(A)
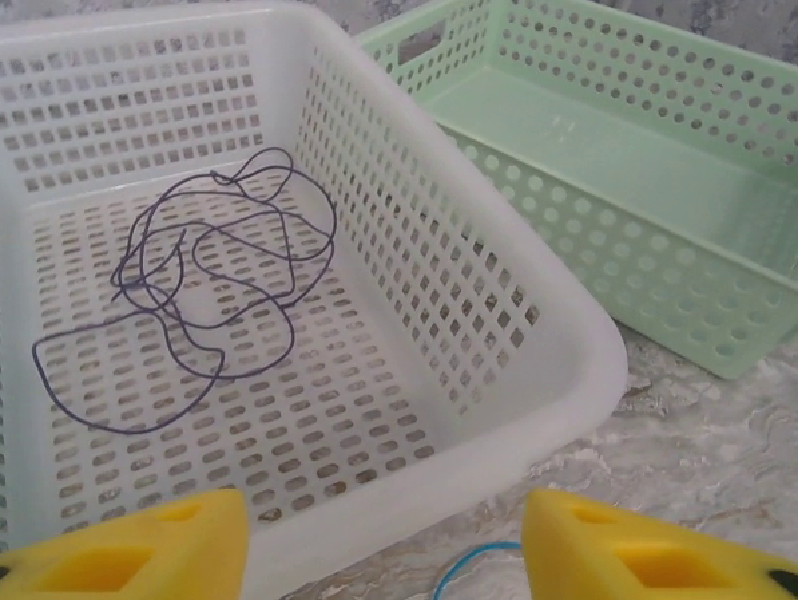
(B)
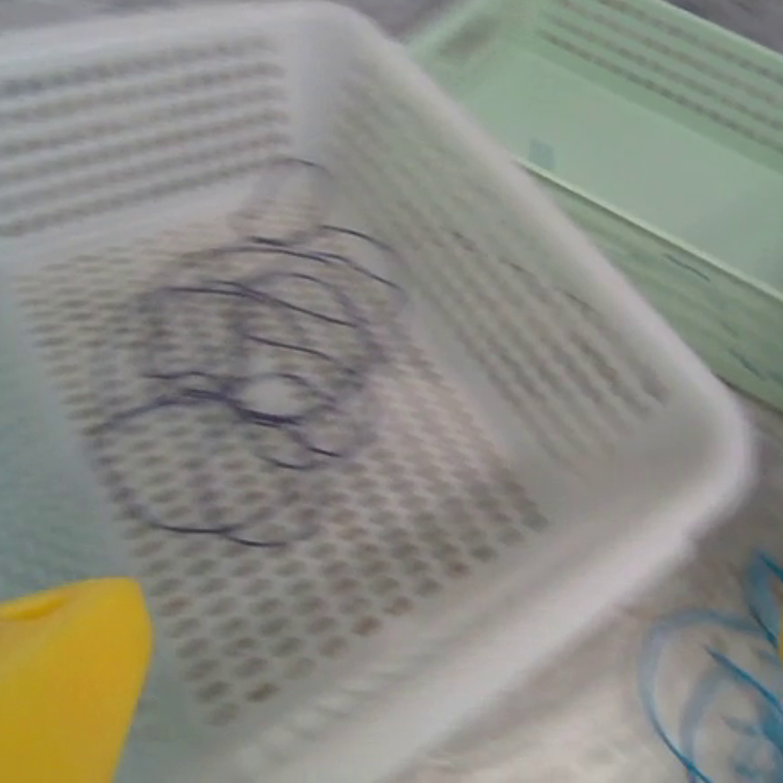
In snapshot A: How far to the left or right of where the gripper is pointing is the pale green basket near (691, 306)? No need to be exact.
My estimate is 7 inches right.
